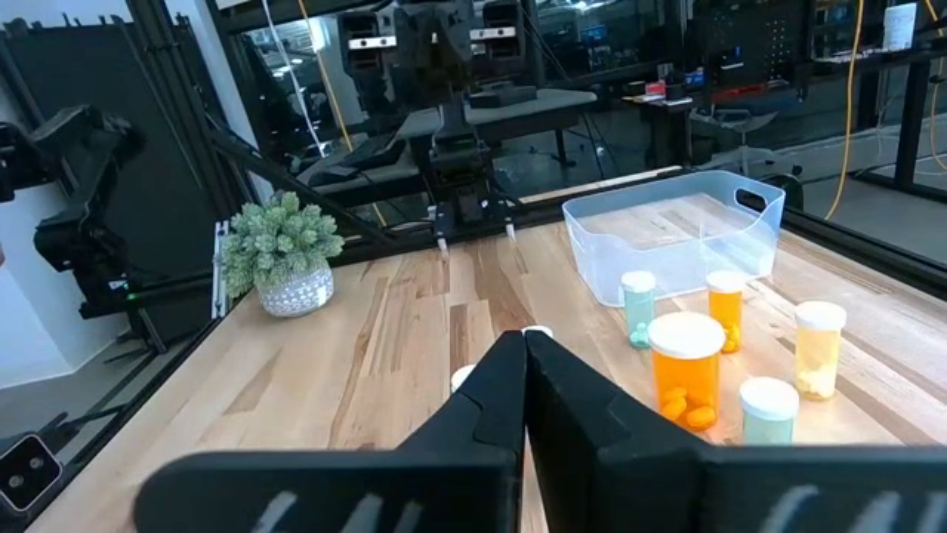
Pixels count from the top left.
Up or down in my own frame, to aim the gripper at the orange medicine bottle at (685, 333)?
down
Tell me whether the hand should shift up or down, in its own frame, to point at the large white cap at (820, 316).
down
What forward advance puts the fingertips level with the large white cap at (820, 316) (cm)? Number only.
16.8
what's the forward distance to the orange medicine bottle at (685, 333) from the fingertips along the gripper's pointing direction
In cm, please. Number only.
16.6
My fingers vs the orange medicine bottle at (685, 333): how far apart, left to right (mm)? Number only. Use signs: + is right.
112
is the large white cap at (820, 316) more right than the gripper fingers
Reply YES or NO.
YES.
